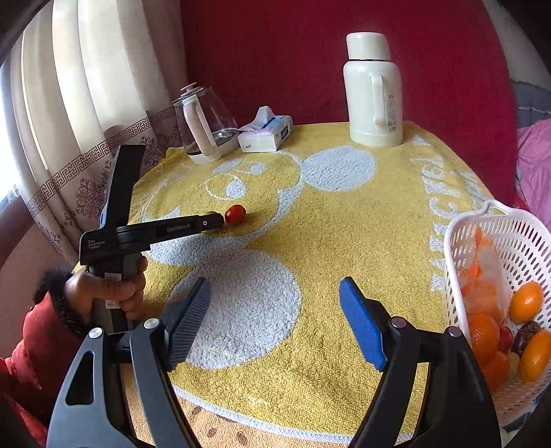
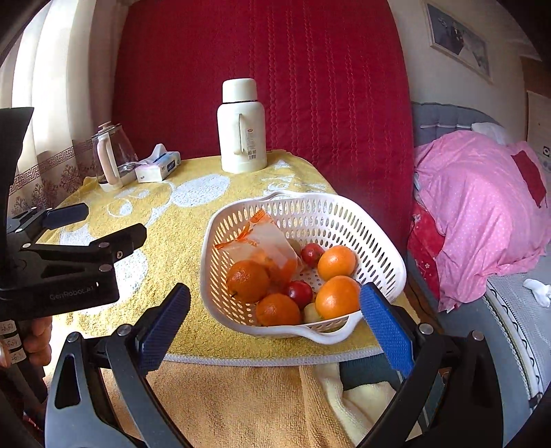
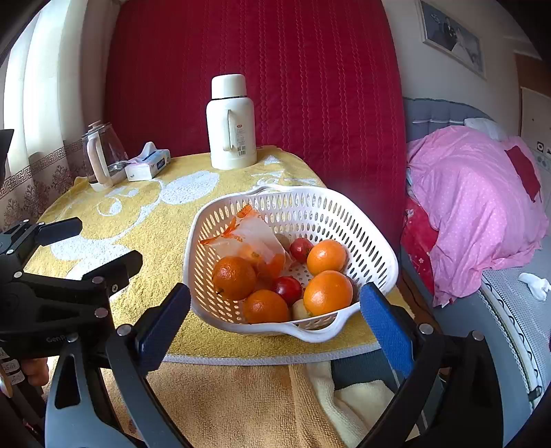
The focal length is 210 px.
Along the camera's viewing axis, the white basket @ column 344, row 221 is 228 millimeters out.
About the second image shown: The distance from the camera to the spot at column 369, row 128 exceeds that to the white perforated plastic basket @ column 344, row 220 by 699 millimeters.
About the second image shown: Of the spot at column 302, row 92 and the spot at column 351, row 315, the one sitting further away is the spot at column 302, row 92.
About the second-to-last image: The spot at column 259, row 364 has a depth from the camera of 152 millimeters.
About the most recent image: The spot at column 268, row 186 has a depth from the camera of 255 millimeters.
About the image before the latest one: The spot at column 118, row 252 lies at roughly 111 millimeters from the camera.
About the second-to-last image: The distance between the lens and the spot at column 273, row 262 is 198 millimeters.
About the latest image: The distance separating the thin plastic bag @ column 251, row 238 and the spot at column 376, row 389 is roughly 174 millimeters.
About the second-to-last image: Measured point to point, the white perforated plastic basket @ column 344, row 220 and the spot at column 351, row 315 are 143 millimeters apart.
